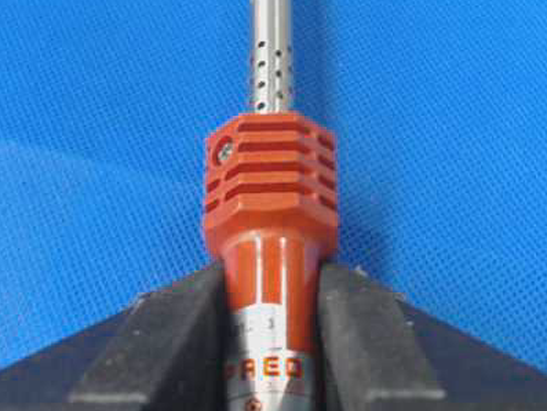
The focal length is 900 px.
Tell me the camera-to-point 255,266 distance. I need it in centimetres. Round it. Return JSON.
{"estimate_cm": 15}
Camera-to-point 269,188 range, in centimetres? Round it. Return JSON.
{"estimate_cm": 15}
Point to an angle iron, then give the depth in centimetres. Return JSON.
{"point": null, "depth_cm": null}
